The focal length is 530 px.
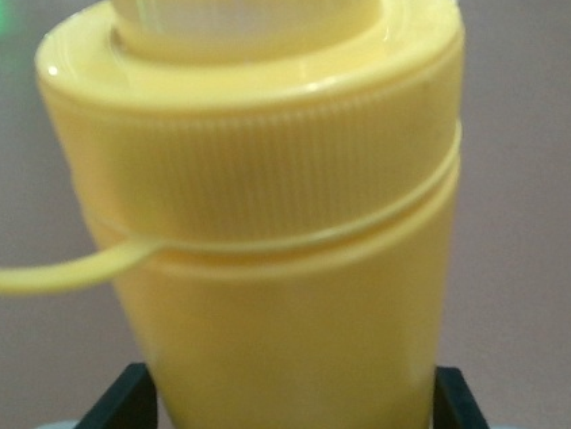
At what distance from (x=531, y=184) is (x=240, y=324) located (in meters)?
0.27

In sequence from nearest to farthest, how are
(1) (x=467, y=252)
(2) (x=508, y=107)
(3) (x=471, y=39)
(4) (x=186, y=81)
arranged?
(4) (x=186, y=81)
(1) (x=467, y=252)
(2) (x=508, y=107)
(3) (x=471, y=39)

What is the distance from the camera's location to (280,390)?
0.10m

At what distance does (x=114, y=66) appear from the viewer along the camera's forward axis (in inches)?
3.02

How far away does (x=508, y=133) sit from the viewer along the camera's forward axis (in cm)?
35.9

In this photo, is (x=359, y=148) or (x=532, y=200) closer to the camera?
(x=359, y=148)

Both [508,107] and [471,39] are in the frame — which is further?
[471,39]

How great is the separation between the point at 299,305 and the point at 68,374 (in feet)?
0.61

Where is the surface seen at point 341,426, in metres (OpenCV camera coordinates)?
(0.012, 0.044, 0.109)

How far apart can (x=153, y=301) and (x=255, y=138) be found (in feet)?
0.12

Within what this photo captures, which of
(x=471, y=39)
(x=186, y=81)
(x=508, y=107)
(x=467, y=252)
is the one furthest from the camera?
(x=471, y=39)

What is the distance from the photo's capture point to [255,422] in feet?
0.35

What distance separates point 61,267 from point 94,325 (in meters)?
0.05

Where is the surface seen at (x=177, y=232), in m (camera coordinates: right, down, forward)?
(-0.016, 0.003, 0.079)

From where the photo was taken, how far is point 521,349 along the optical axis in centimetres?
21.7

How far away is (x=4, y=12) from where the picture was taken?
746 mm

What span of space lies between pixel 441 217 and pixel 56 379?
0.20m

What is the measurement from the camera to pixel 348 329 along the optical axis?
3.69 inches

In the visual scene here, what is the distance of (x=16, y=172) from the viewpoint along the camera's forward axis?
1.257 feet

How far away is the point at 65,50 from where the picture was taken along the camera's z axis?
8.1 centimetres

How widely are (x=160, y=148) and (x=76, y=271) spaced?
235 millimetres

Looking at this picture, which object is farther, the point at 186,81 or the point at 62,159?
the point at 62,159

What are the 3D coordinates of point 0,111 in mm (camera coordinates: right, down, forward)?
(-245, -89, 471)
